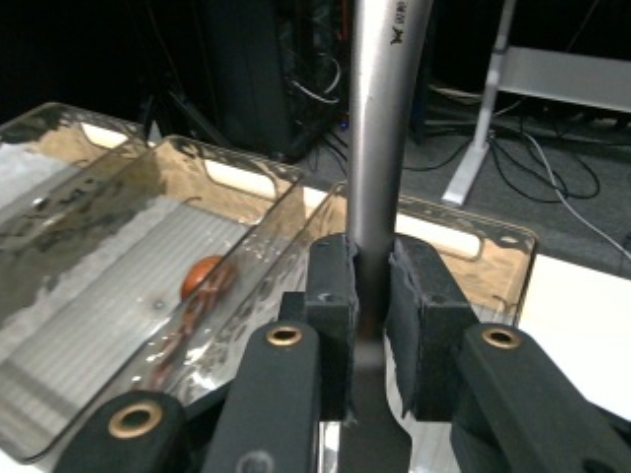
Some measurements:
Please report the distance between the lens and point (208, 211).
44.4 cm from the camera.
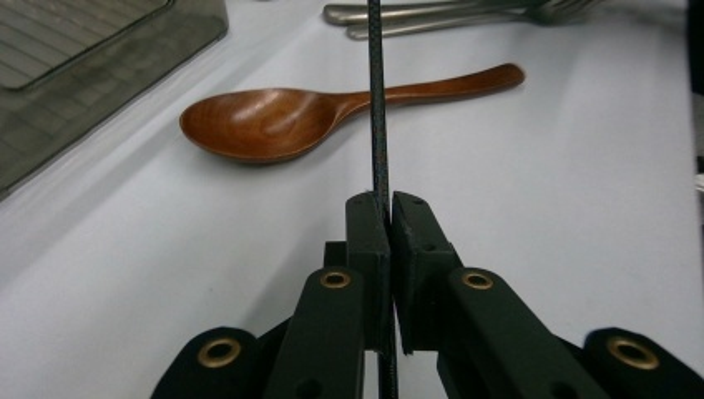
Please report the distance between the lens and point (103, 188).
14.5 cm from the camera.
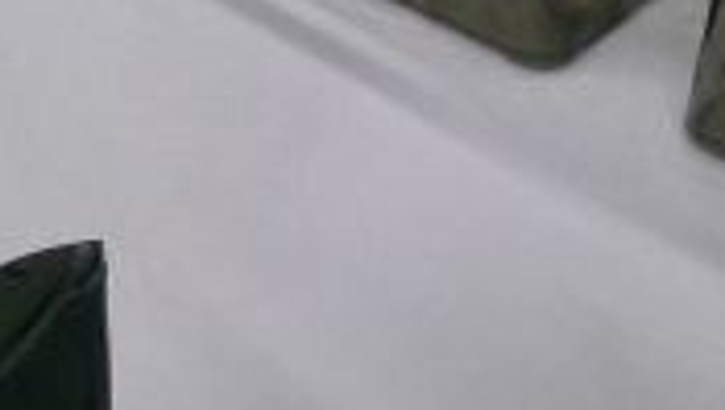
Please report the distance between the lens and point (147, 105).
23.9 cm from the camera.
